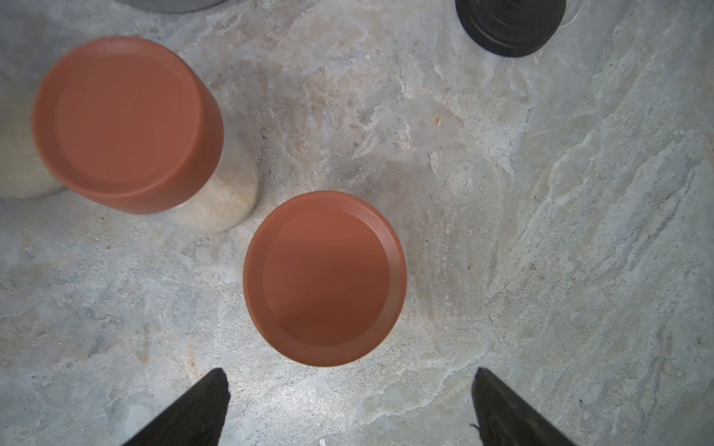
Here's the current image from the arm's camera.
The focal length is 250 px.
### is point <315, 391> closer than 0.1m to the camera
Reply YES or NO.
NO

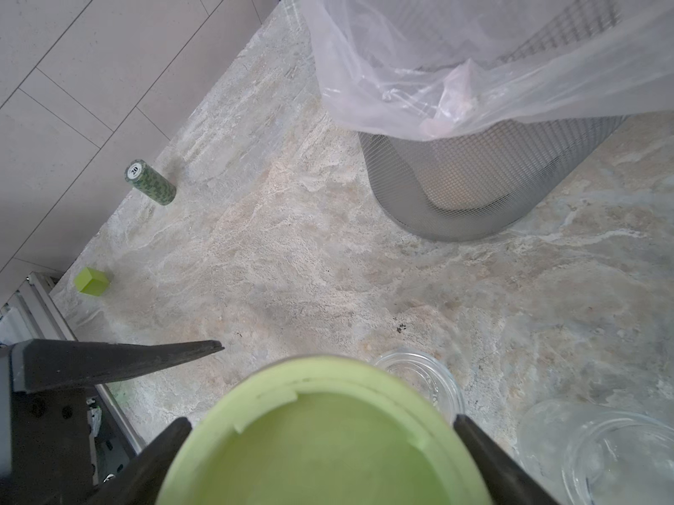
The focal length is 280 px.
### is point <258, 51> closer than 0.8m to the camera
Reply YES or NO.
YES

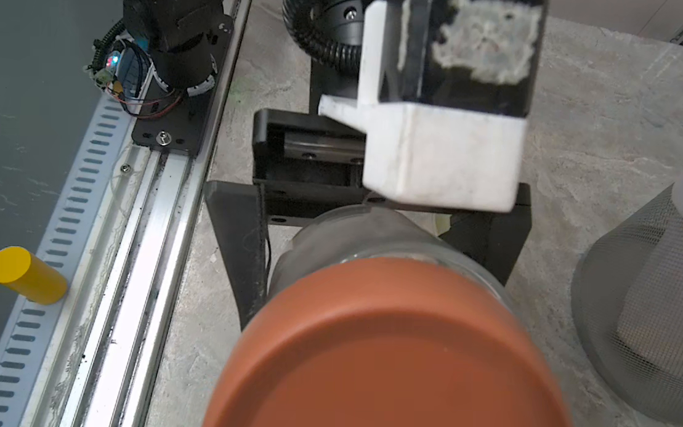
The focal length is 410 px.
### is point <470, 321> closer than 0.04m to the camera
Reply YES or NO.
NO

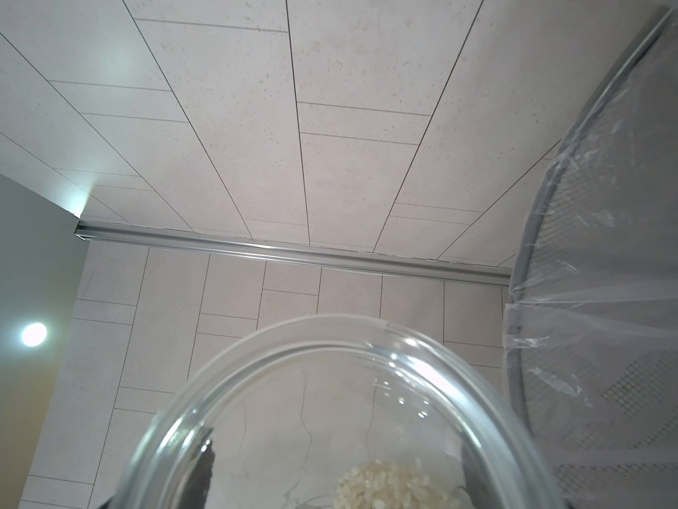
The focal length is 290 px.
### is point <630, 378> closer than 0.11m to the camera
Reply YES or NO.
NO

